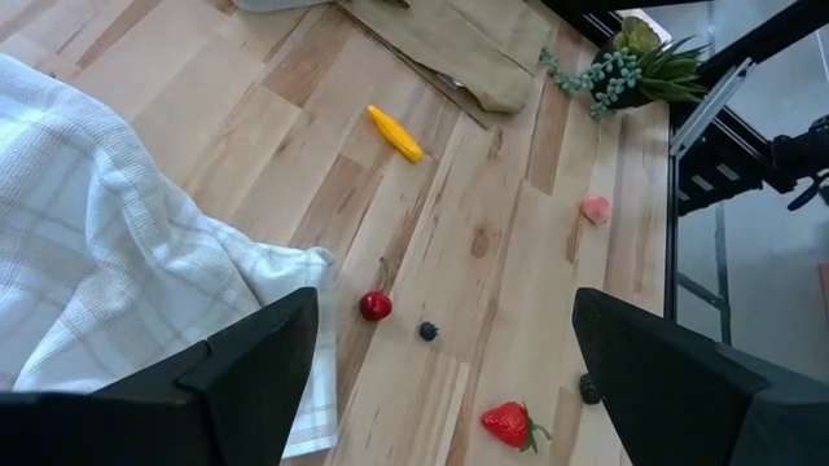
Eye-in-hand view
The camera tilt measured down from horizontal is 57°.
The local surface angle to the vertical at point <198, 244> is 62°.
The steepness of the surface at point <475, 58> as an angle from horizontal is 7°.
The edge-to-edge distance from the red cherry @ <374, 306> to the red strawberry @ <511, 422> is 4.5 in.
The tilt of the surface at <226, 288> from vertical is 58°.
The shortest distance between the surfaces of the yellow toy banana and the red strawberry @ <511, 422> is 8.7 in.
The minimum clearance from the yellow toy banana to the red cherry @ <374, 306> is 5.2 in.
